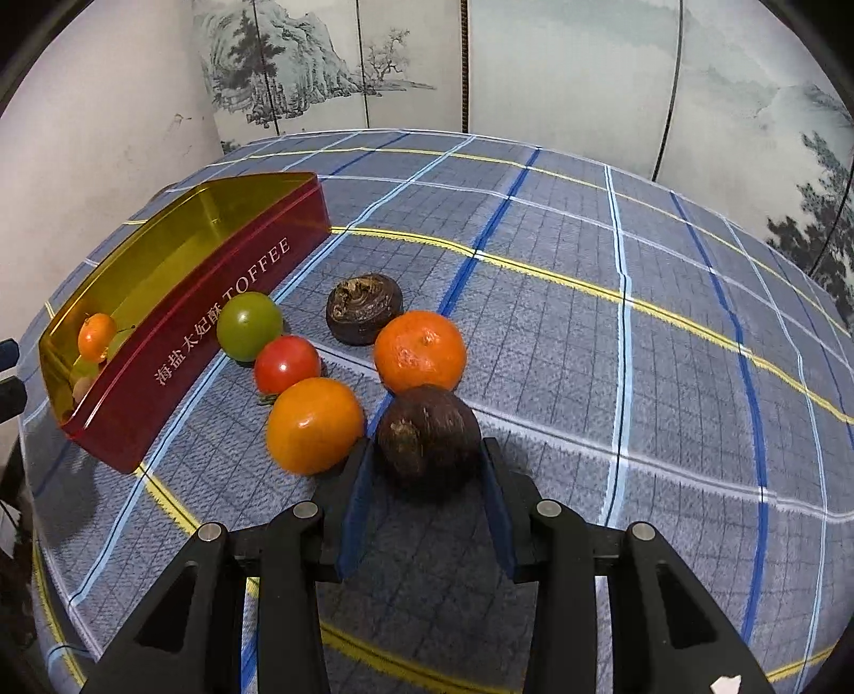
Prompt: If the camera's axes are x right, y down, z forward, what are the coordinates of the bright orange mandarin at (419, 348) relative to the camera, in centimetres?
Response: (-0.2, -0.6, 12.6)

